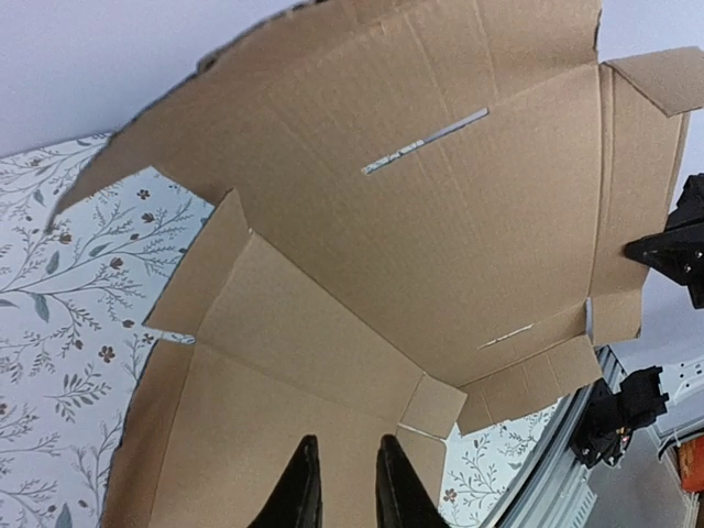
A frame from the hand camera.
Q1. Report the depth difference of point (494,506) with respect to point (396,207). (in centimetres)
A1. Looks like 18.5 centimeters.

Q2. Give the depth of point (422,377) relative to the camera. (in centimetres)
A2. Close to 36.7 centimeters.

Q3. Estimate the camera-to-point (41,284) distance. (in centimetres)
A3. Around 30.5 centimeters.

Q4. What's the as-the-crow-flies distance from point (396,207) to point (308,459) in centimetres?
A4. Around 13.3 centimeters, point to point.

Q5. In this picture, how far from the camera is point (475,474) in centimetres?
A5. Roughly 38.9 centimeters from the viewpoint.

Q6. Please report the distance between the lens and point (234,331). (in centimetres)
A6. It's roughly 18.5 centimeters from the lens.

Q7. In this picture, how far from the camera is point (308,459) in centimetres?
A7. Looks like 8.0 centimeters.

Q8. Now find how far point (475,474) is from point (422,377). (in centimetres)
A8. Estimated: 16.4 centimeters.

